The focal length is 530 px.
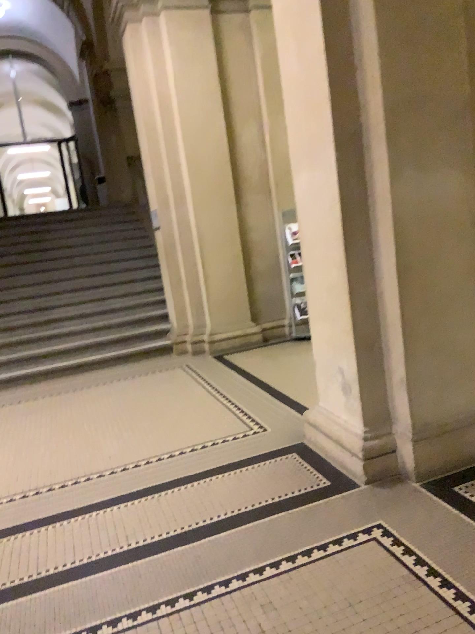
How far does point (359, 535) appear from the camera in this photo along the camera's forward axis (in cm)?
244

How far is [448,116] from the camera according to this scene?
2.73 meters

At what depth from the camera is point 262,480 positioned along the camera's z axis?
310 cm

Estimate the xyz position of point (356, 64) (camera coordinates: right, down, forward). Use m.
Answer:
(0.61, -1.25, 2.67)

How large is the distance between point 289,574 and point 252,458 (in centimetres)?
119

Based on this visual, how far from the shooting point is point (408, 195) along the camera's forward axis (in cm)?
270

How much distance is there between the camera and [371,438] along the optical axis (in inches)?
117

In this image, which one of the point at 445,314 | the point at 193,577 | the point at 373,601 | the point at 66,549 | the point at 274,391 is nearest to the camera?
the point at 373,601

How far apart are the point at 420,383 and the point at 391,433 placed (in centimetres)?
33

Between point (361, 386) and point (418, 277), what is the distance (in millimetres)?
674

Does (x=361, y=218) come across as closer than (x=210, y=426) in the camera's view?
Yes

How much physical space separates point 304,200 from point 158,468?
77.2 inches

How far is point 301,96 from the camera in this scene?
2936 millimetres

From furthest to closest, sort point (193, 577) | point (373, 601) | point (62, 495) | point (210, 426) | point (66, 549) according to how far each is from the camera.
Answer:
point (210, 426) > point (62, 495) > point (66, 549) > point (193, 577) > point (373, 601)

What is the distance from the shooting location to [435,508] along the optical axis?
2.59 meters

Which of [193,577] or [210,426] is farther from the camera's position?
[210,426]

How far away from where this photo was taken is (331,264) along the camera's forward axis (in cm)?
298

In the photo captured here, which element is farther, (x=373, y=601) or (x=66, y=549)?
(x=66, y=549)

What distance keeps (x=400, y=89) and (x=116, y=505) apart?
2.72m

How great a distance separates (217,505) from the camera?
2873 mm

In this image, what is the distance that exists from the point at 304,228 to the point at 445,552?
6.17ft

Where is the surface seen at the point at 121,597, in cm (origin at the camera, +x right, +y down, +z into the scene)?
(-49, 123, 225)

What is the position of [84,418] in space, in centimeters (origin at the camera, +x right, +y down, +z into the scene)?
(-134, 95, 462)
